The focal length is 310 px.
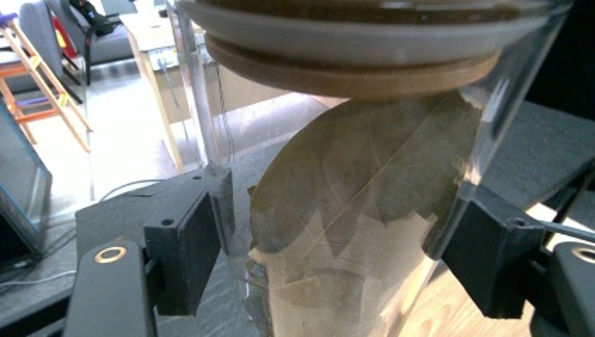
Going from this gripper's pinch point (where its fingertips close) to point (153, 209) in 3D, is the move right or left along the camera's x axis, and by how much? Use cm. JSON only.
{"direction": "left", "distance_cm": 12.4}

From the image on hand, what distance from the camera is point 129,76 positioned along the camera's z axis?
2.94 meters

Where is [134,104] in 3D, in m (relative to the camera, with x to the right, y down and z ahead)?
(-1.287, -0.506, 2.388)

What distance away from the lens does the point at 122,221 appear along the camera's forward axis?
0.23 meters

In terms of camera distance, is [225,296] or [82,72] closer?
[225,296]

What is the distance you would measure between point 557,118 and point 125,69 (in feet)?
11.73

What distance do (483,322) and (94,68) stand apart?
3.88 metres

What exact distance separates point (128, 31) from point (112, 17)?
1900mm

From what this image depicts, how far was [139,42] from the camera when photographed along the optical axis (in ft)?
3.80

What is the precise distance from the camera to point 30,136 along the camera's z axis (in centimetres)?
199.4

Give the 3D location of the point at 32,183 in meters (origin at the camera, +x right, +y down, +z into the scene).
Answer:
(-1.286, 0.070, 1.469)

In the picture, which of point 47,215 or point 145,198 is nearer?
point 145,198

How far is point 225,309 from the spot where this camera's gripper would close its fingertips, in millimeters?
104

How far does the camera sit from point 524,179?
0.25 metres

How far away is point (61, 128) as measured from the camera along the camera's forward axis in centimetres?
209.5

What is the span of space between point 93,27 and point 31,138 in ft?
4.31

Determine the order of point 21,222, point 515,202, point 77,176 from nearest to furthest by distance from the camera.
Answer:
point 515,202
point 21,222
point 77,176

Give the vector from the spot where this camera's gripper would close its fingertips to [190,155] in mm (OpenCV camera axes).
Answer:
(-618, -86, 1614)

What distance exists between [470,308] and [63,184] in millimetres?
1905

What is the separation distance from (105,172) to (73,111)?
71.9cm

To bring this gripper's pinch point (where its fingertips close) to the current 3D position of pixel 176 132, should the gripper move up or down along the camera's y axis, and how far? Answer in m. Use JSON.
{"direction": "up", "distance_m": 0.202}

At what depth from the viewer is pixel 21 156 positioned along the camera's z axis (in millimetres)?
1455

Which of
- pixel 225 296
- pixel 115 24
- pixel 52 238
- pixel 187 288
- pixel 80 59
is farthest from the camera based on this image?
pixel 80 59

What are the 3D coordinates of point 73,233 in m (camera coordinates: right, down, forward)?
(-0.977, 0.283, 1.319)

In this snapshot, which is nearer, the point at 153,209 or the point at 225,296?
the point at 225,296

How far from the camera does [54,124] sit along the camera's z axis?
7.030 ft

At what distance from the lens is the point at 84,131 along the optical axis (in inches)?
80.71
